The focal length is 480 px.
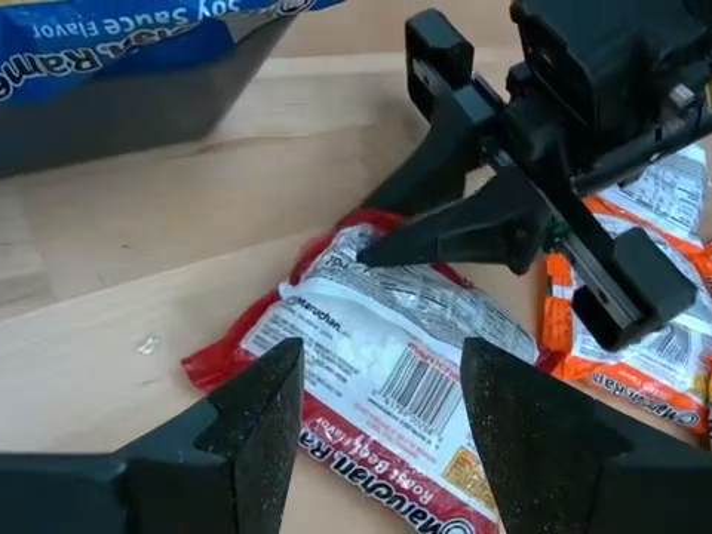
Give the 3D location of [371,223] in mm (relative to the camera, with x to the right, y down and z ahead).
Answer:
(7, -20, 220)

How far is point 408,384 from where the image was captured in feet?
0.628

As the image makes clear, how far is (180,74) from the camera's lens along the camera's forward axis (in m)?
0.155

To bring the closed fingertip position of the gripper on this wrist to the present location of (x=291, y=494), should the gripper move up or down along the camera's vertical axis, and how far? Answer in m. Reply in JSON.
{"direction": "down", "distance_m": 0.069}

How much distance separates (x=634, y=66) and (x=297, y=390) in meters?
0.154

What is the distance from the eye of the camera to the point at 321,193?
23.8 cm

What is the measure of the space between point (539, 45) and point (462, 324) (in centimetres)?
11.4

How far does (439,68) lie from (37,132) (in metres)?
0.182

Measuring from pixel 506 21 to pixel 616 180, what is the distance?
22.3 centimetres

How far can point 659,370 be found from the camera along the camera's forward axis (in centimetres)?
28.8

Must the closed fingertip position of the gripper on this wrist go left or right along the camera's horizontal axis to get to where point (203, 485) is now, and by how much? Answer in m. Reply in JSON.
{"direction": "left", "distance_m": 0.022}

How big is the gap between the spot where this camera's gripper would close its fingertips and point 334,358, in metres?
0.079

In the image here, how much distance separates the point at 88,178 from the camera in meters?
0.185

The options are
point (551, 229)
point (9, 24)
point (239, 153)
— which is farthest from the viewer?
point (239, 153)

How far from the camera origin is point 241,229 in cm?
21.1

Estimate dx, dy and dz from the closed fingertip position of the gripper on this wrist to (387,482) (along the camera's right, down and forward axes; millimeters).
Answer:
(7, 63, 75)

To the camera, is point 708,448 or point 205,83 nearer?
point 205,83

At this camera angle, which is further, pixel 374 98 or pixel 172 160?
pixel 374 98

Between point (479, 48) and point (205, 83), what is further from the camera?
point (479, 48)

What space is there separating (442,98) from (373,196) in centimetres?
5.7

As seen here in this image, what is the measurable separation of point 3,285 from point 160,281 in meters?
0.052

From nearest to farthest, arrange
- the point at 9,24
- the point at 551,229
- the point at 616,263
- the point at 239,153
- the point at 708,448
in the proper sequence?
the point at 9,24, the point at 616,263, the point at 551,229, the point at 239,153, the point at 708,448

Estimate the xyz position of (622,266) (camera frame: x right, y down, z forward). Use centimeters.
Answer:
(9.7, 0.0, 17.9)

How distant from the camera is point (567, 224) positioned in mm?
197

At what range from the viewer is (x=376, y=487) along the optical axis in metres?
0.186

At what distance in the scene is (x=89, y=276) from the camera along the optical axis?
0.571ft

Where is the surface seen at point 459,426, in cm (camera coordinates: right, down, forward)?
(4.1, 6.4, 19.3)
